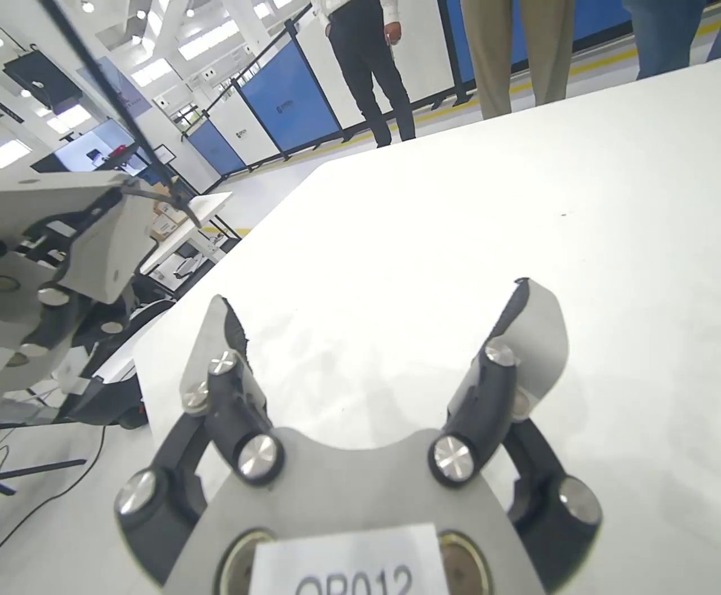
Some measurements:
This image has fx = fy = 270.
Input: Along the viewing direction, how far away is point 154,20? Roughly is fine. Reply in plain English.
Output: Point 154,20 is at a depth of 3779 mm.
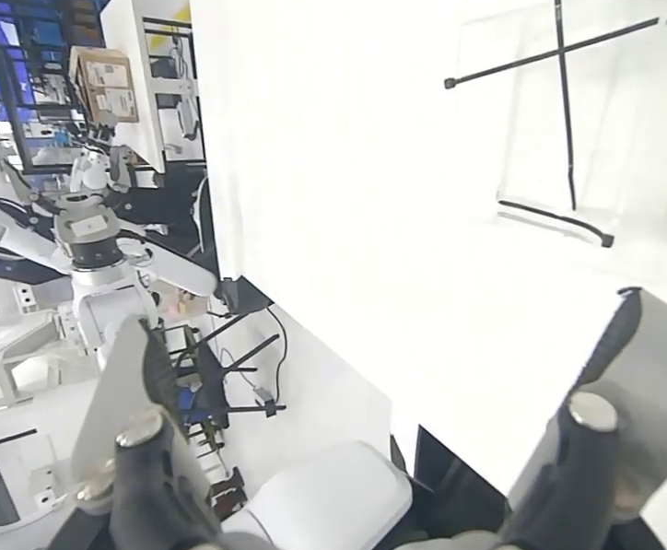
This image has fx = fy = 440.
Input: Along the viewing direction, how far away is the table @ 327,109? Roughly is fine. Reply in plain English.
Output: The table @ 327,109 is at a depth of 399 mm.
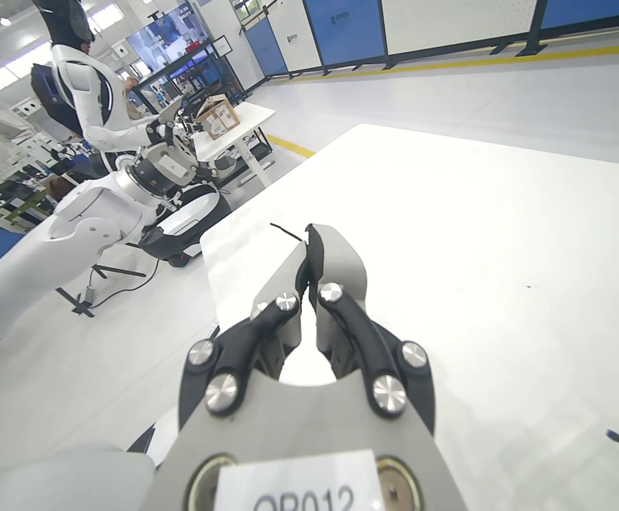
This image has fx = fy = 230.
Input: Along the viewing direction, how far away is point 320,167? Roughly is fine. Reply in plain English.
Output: Point 320,167 is at a depth of 574 mm.
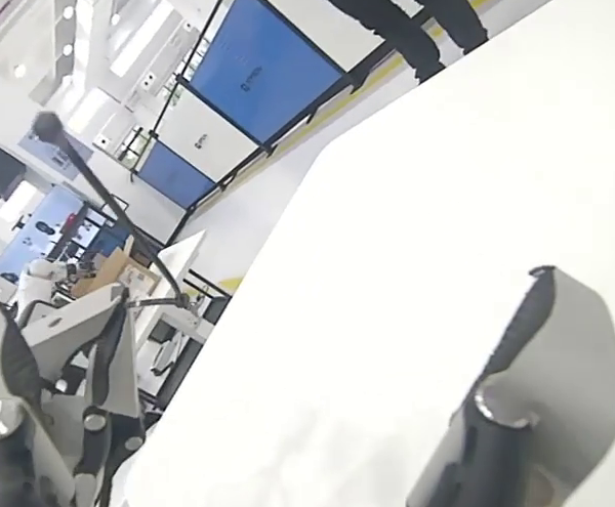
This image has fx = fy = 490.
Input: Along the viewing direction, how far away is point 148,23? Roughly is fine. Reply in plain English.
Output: Point 148,23 is at a depth of 5372 mm.
